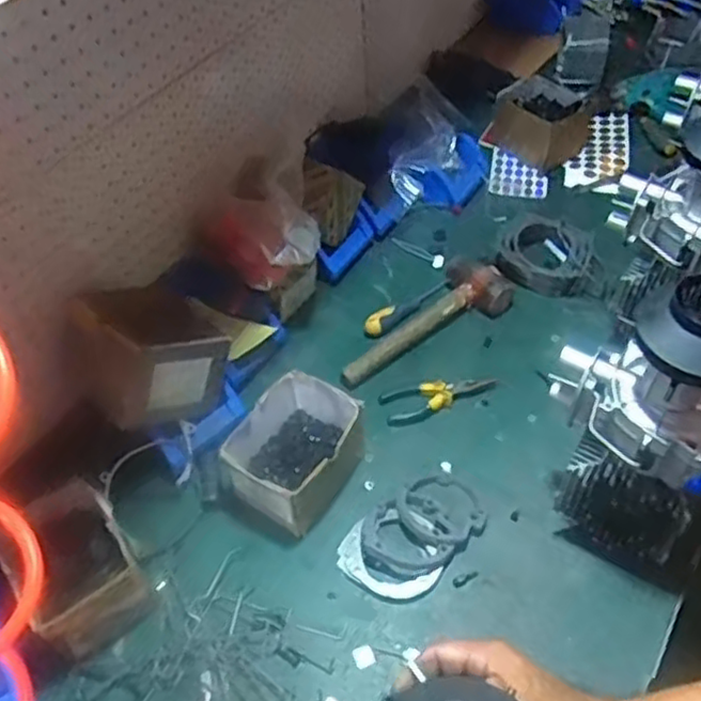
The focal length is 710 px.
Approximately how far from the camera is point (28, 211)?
774mm

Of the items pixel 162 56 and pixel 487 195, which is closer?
pixel 162 56

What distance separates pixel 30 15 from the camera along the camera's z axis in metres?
0.699

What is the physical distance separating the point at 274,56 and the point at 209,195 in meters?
0.238

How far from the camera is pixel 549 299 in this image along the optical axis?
1.050 meters

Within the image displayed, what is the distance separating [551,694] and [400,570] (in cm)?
33.5

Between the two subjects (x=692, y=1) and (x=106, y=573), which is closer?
(x=106, y=573)

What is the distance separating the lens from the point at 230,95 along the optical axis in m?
0.989

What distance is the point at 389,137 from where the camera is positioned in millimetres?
1151

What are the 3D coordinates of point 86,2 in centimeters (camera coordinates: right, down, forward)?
(-26.8, -35.2, 72.9)

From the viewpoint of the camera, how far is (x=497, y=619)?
0.756 m

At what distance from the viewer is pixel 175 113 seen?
904mm

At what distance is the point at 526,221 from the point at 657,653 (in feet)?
2.039

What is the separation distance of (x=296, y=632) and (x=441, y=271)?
572 millimetres

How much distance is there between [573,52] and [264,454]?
0.987 m

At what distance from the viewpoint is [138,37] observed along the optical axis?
2.656ft

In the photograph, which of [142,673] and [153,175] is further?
[153,175]

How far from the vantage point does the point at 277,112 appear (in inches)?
42.63

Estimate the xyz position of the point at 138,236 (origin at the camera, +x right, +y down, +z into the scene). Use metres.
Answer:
(-0.275, -0.148, 0.929)

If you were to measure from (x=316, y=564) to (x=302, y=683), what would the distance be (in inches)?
4.91

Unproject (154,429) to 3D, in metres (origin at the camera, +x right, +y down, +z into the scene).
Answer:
(-0.223, 0.089, 0.809)

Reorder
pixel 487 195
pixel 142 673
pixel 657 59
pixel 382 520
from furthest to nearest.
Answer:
1. pixel 657 59
2. pixel 487 195
3. pixel 382 520
4. pixel 142 673

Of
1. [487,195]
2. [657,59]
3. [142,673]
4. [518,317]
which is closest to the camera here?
[142,673]
